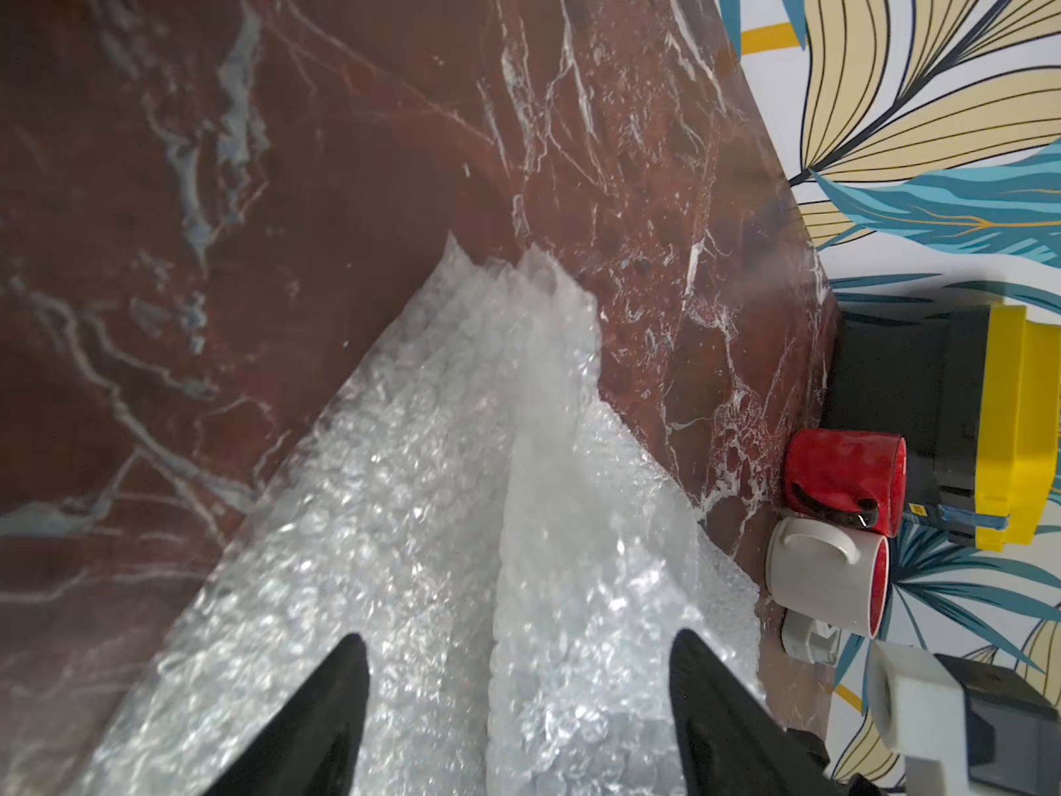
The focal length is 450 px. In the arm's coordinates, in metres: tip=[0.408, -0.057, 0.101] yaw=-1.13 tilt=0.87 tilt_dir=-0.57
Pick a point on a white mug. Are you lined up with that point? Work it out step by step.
White mug: at (826, 562)
Where the gripper would land if it went straight down: (354, 547)
Error right in the picture ~ 0.394 m
Error up in the picture ~ -0.104 m
Picture right, in the arm's axes = (cos(yaw), sin(yaw)) = (cos(-1.13), sin(-1.13)) = (0.427, -0.904)
Picture up, in the arm's axes = (-sin(yaw), cos(yaw)) = (0.904, 0.427)
Move = error right * picture right + error up * picture up = 0.394 * (0.427, -0.904) + (-0.104) * (0.904, 0.427) = (0.074, -0.401) m
Target = tip + move = (0.408, -0.057) + (0.074, -0.401) = (0.482, -0.458) m
Length of the move = sqrt(0.074**2 + (-0.401)**2) = 0.408 m
Lined up (within 0.02 m)? 0.408 >= 0.02, so no
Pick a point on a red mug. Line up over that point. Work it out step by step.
Red mug: at (844, 468)
Where the gripper would land if it went straight down: (354, 547)
Error right in the picture ~ 0.428 m
Error up in the picture ~ -0.030 m, after correcting for the viewing angle (in raw pixels, the point is above the landing spot)
Picture right, in the arm's axes = (cos(yaw), sin(yaw)) = (cos(-1.13), sin(-1.13)) = (0.427, -0.904)
Picture up, in the arm's axes = (-sin(yaw), cos(yaw)) = (0.904, 0.427)
Move = error right * picture right + error up * picture up = 0.428 * (0.427, -0.904) + (-0.030) * (0.904, 0.427) = (0.156, -0.400) m
Target = tip + move = (0.408, -0.057) + (0.156, -0.400) = (0.564, -0.457) m
Length of the move = sqrt(0.156**2 + (-0.400)**2) = 0.429 m
Lined up to begin with (within 0.02 m)? 0.429 >= 0.02, so no
